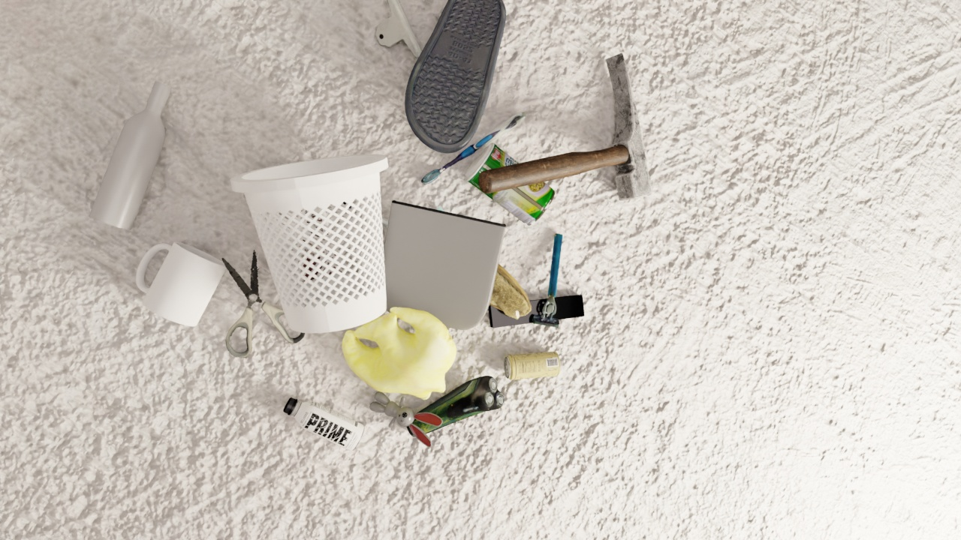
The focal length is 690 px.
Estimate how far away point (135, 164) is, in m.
0.879
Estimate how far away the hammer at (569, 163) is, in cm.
98.6
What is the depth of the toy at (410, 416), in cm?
100.2
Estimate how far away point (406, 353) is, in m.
0.940
